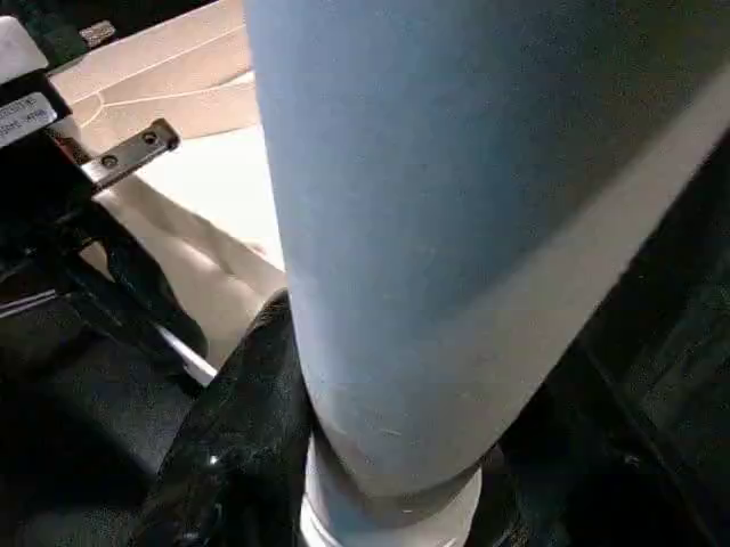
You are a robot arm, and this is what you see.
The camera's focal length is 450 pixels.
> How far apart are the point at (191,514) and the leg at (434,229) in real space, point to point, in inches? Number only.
1.8
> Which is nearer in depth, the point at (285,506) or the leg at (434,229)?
leg at (434,229)
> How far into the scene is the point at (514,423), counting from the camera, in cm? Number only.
7.8
